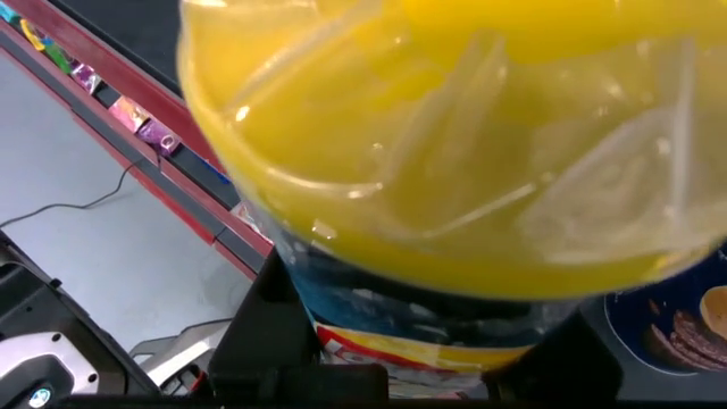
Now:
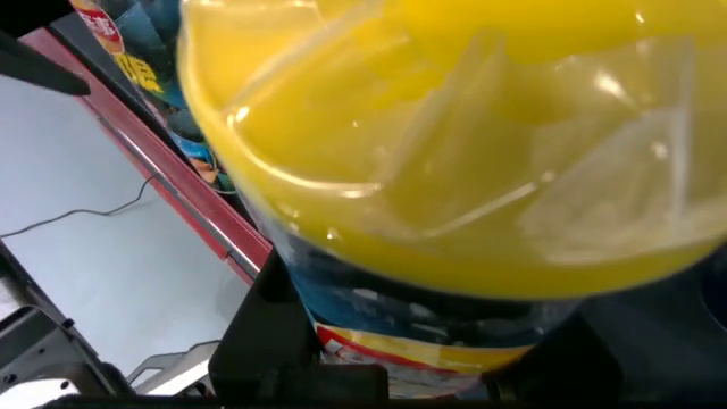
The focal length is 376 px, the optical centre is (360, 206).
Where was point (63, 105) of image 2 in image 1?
[32, 97]
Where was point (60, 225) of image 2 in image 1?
[37, 220]
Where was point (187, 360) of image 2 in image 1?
[179, 344]
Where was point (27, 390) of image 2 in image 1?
[16, 345]
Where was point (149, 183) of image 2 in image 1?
[128, 172]
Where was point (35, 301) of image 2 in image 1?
[20, 260]
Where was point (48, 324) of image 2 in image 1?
[34, 281]
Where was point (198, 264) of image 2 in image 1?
[184, 251]
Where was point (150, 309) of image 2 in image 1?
[137, 300]
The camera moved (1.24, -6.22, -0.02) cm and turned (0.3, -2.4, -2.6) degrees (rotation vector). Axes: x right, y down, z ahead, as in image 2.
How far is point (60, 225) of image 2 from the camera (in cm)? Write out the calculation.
Same point in image 1: (37, 220)
Lens distortion: small
With the camera's turn undone = (37, 220) rotated by (-0.3, 2.4, 2.6) degrees = (63, 208)
Shift in y = 208 − 225 = -17 px
Pixels from centre = 208 − 206 = 2 px
Depth = (focal length × move down − pixels from centre × move ahead) / shift = (376 × (-6.22) − 2 × (-0.02)) / (-17) = (-2338.72 − (-0.04)) / (-17) = -2338.68 / (-17) = 137.6 cm
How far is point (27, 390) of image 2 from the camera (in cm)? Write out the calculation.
Same point in image 1: (16, 345)
Lens distortion: small
With the camera's turn undone = (16, 345) rotated by (-0.3, 2.4, 2.6) degrees = (38, 327)
Shift in y = 327 − 390 = -63 px
Pixels from centre = 327 − 206 = 121 px
Depth = (focal length × move down − pixels from centre × move ahead) / shift = (376 × (-6.22) − 121 × (-0.02)) / (-63) = (-2338.72 − (-2.42)) / (-63) = -2336.3 / (-63) = 37.1 cm
